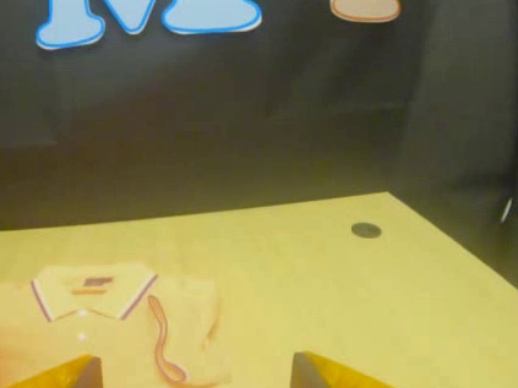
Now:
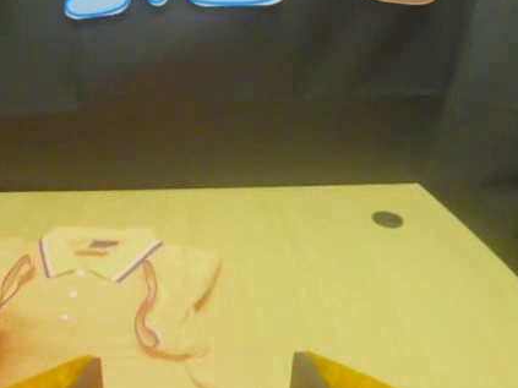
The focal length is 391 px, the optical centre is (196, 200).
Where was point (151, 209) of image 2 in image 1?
[136, 239]
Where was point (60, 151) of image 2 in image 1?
[37, 185]
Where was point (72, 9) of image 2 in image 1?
[44, 38]
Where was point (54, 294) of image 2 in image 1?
[61, 337]
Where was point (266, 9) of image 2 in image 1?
[242, 34]
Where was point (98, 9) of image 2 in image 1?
[72, 38]
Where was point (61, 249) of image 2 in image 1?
[56, 289]
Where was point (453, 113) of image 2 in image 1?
[418, 123]
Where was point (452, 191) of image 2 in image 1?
[421, 197]
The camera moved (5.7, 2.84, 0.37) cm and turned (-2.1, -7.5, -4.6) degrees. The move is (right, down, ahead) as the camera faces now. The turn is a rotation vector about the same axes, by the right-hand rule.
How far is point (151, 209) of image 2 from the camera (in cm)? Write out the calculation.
In image 1: (136, 239)
Lens distortion: too large to triangulate
Estimated depth ~ 66.5 cm
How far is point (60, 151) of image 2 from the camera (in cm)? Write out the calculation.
In image 1: (37, 185)
Lens distortion: too large to triangulate
Estimated depth ~ 68.0 cm
